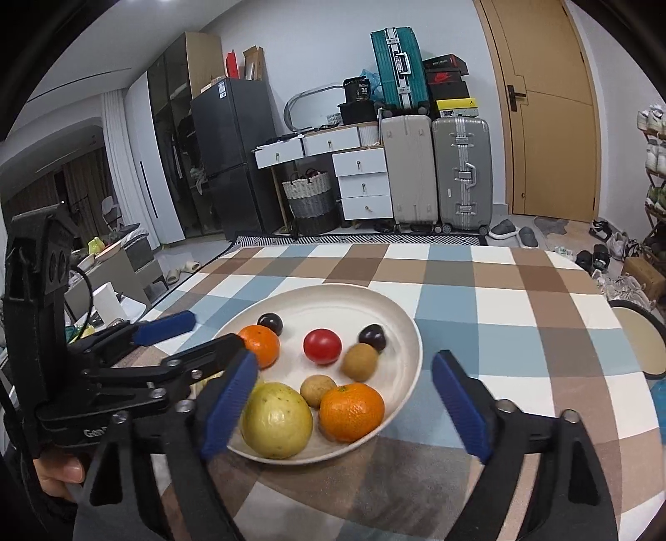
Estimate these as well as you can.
the small brown round fruit at (359,363) grip opening = 2.5 cm.
the small brown round fruit at (359,363) camera distance = 17.9 cm.
spatial distance the white plate at (343,308) to the small brown round fruit at (359,363) = 9.4 cm.
